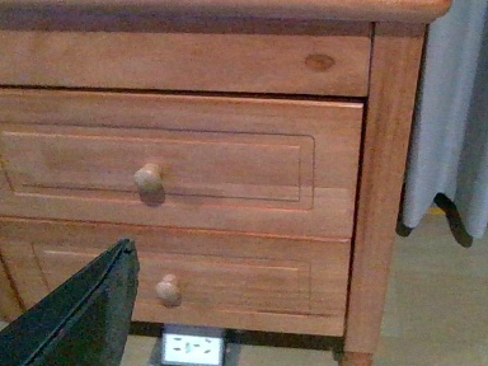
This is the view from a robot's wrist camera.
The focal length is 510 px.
lateral correction for the drawer located at (238,164): Left.
axial distance tip to the drawer located at (238,164): 31 cm.
